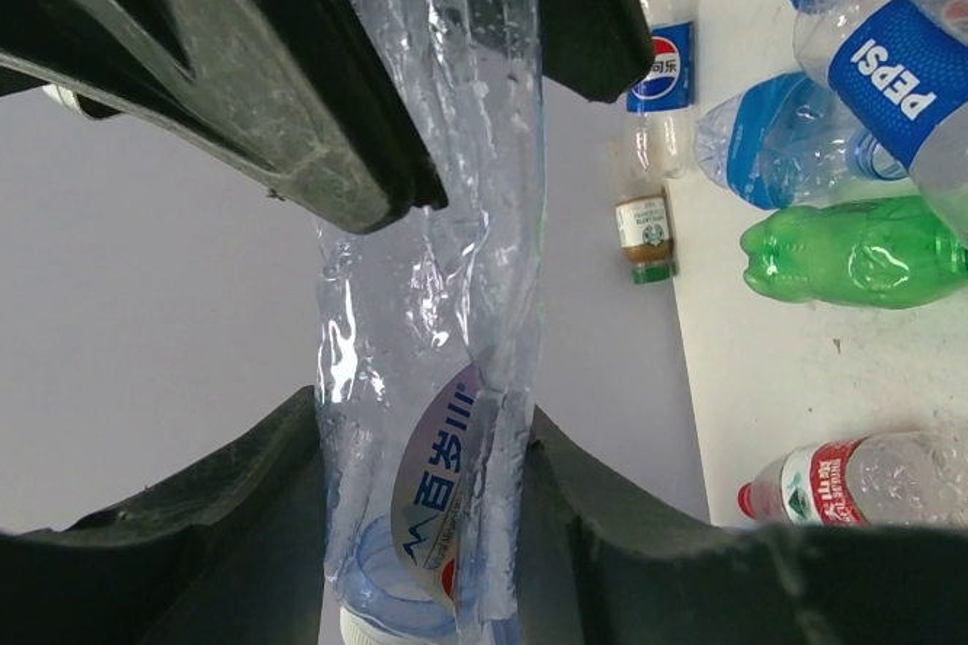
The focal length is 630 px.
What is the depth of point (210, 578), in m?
0.070
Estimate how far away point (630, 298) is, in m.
0.733
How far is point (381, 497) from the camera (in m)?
0.119
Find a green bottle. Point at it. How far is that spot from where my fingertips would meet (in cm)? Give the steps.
Where the fingertips would meet: at (418, 403), depth ≈ 14.9 cm
Green bottle: at (868, 252), depth ≈ 32.4 cm
Forward = object depth - fingertip depth = 32.4 - 14.9 = 17.5 cm
Right of the fingertips ≈ 22.8 cm
Down from the fingertips ≈ -5.8 cm
Total distance = √(forward² + right² + down²) = √(17.5² + 22.8² + (-5.8)²) = 29.3 cm
